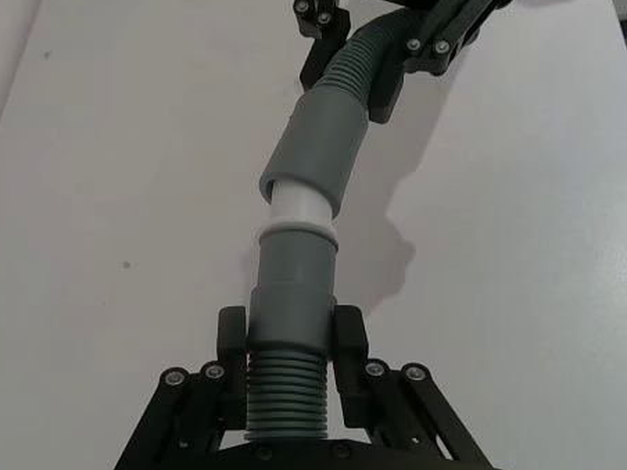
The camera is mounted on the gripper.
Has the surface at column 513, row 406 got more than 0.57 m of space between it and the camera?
No.
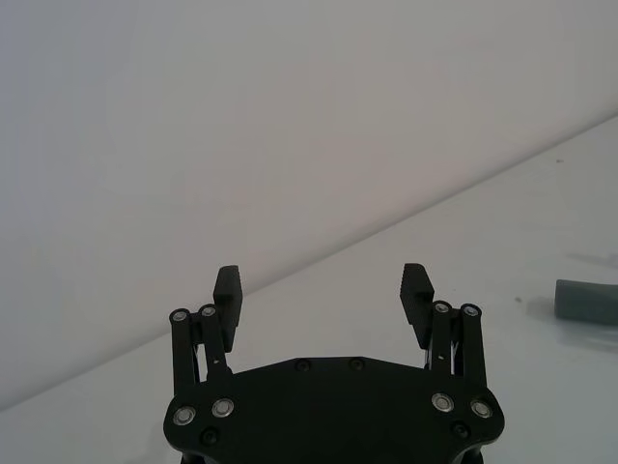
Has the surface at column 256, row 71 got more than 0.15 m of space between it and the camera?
Yes.
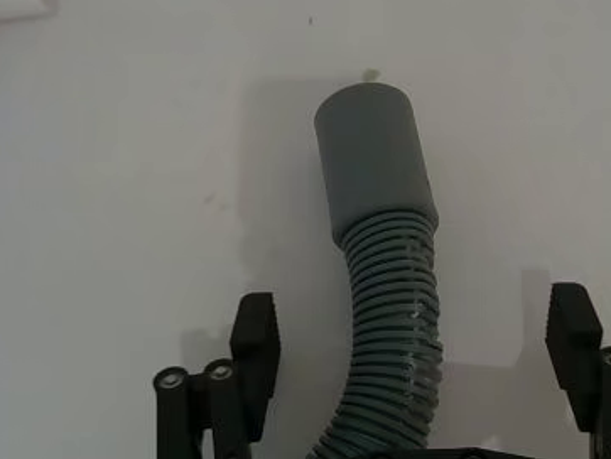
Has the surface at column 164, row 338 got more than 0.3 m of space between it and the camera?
No.
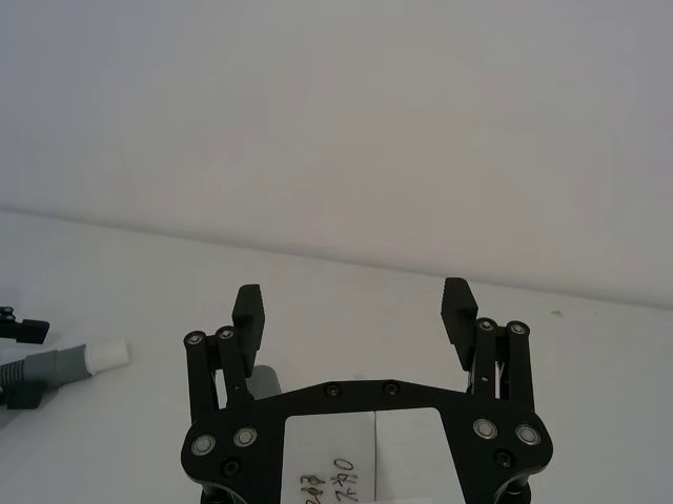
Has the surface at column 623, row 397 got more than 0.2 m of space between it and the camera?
Yes.
